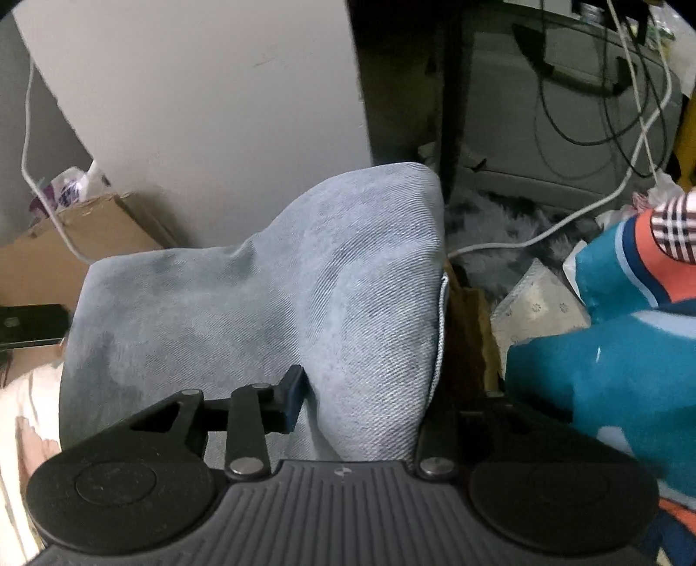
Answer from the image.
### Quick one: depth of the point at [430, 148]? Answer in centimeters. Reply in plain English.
In camera coordinates, the point at [430, 148] has a depth of 45.4 centimeters.

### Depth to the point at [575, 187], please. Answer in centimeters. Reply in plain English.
The point at [575, 187] is at a depth of 33.1 centimeters.

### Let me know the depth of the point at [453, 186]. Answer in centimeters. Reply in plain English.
Along the camera's viewing axis, the point at [453, 186] is 42.5 centimeters out.

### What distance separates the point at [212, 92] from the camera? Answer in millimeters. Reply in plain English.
The camera sees the point at [212, 92] at a depth of 170 millimeters.

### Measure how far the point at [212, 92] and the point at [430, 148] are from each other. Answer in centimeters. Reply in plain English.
The point at [430, 148] lies at a distance from the point at [212, 92] of about 37.2 centimeters.

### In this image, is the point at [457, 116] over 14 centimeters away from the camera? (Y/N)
Y

